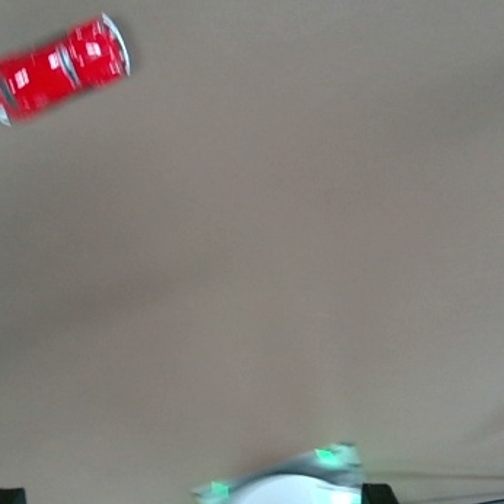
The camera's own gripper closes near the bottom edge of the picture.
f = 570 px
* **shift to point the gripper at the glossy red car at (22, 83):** left: 0.153 metres, up: 0.192 metres
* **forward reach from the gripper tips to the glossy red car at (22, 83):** 0.288 metres
